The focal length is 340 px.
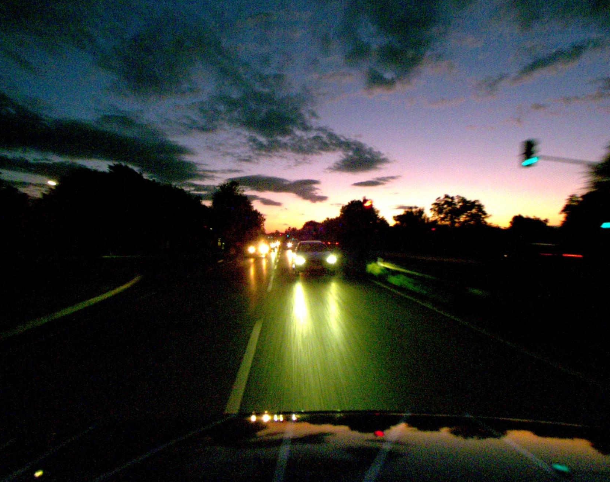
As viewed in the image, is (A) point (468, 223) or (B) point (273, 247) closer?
(B) point (273, 247)

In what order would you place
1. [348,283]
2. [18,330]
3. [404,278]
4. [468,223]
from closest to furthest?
1. [18,330]
2. [404,278]
3. [348,283]
4. [468,223]

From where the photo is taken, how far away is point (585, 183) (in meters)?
22.3

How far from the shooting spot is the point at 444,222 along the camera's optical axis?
71.1 m

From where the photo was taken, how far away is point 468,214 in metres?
65.4

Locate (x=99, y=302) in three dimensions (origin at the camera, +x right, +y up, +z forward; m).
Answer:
(-5.58, -1.68, 8.95)

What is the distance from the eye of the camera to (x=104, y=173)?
4794 centimetres

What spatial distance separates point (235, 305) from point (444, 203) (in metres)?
69.7

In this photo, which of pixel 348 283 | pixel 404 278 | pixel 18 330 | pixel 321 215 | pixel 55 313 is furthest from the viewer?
pixel 321 215

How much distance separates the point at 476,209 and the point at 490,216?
10.0ft

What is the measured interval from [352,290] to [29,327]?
791 cm

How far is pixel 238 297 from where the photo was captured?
9.80 meters

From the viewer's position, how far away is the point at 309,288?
1102 centimetres

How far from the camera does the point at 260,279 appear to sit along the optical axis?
14004mm

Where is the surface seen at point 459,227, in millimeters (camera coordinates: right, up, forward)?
(31378, 2800, 69545)

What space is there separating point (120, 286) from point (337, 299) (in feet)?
23.6

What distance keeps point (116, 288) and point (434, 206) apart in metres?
72.0

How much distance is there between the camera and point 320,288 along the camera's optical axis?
10809mm

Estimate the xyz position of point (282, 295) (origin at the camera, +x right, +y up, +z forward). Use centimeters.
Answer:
(-69, -161, 995)

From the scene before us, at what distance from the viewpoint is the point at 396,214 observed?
54.9 metres

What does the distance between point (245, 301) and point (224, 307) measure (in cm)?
76

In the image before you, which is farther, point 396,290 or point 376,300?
point 396,290

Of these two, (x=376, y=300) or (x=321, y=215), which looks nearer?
(x=376, y=300)
